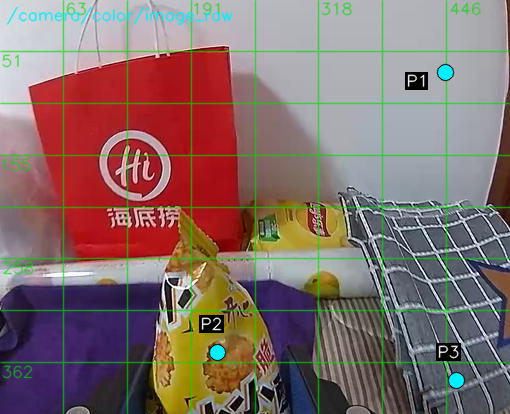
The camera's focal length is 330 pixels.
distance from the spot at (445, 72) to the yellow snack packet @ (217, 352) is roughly 50.7 cm
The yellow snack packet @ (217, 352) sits 8.5 cm from the camera.
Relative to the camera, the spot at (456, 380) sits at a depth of 22.2 cm.
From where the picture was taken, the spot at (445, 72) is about 40.4 cm away.
